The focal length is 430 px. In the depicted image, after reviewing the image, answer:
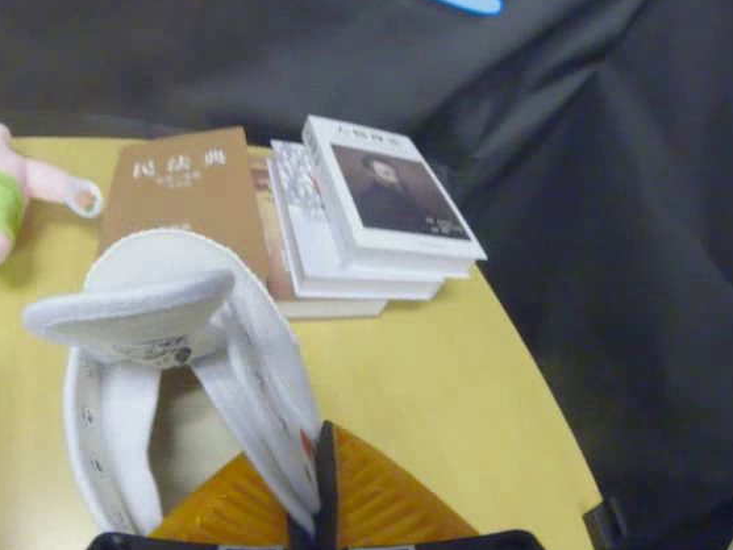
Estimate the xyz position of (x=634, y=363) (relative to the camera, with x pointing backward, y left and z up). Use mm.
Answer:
(-787, -587, -220)

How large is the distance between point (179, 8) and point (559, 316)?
3.520 feet

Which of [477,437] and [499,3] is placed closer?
[477,437]

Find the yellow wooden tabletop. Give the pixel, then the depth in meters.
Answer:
(416, 382), 0.461 meters

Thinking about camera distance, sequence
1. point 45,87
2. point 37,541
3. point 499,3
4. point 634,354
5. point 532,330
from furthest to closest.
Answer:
point 532,330 > point 634,354 > point 499,3 > point 45,87 > point 37,541

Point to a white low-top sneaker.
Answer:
(173, 355)

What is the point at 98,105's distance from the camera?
60.2 centimetres

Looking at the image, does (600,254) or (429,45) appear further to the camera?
(600,254)

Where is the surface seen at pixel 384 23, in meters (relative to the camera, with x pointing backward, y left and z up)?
(-0.631, -0.045, 0.501)

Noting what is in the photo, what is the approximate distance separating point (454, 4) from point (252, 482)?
83.4 cm

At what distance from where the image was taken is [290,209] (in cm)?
47.2

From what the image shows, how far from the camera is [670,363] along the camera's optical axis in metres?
0.71

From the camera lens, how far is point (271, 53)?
631 millimetres

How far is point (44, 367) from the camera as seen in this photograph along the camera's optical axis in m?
0.30

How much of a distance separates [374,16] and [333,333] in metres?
0.60

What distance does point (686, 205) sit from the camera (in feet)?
2.26

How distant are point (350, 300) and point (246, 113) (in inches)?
18.88

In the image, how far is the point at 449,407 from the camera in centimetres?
45.0

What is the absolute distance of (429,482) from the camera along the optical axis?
0.38 m
